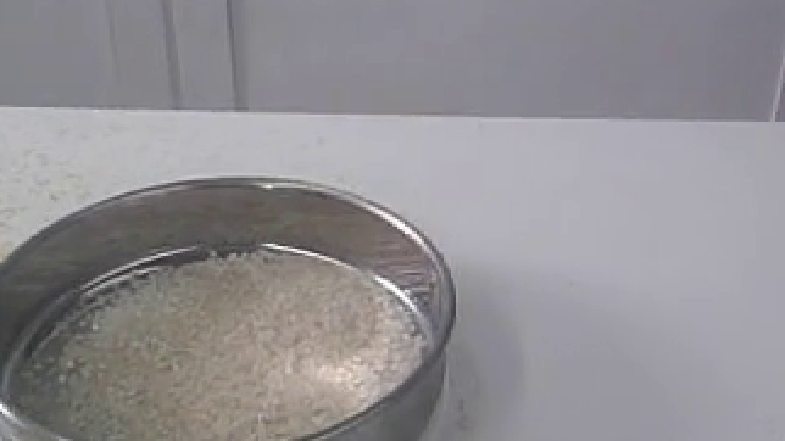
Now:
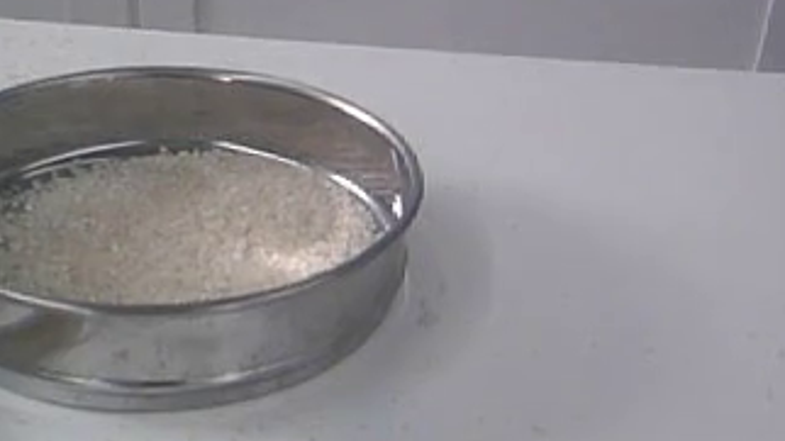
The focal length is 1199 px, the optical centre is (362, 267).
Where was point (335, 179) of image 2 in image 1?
[374, 278]
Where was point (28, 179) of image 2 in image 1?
[92, 294]
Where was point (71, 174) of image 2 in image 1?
[131, 286]
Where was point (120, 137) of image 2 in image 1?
[173, 243]
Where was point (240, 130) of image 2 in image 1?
[283, 230]
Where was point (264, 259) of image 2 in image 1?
[313, 371]
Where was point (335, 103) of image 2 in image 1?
[370, 208]
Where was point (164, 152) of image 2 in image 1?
[214, 256]
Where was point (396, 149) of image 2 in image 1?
[430, 260]
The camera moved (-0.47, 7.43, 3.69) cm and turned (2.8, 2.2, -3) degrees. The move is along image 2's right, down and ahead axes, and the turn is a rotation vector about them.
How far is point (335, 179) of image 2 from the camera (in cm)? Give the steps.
In image 1: (374, 278)
Lens distortion: small
With the camera's turn undone = (374, 278) rotated by (-2.8, -2.2, 3) degrees = (326, 336)
Shift in y = 336 - 179 = 157 px
Pixels from centre = 336 - 267 = 69 px
Depth = (focal length * move down - pixels from centre * move ahead) / shift = (1199 * 7.43 - 69 * 3.69) / 157 = (8908.57 - 254.61) / 157 = 8653.96 / 157 = 55.1 cm
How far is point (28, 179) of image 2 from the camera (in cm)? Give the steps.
In image 1: (92, 294)
Lens distortion: small
With the camera's turn undone = (92, 294) rotated by (-2.8, -2.2, 3) degrees = (40, 338)
Shift in y = 338 - 179 = 159 px
Pixels from centre = 338 - 267 = 71 px
Depth = (focal length * move down - pixels from centre * move ahead) / shift = (1199 * 7.43 - 71 * 3.69) / 159 = (8908.57 - 261.99) / 159 = 8646.58 / 159 = 54.4 cm
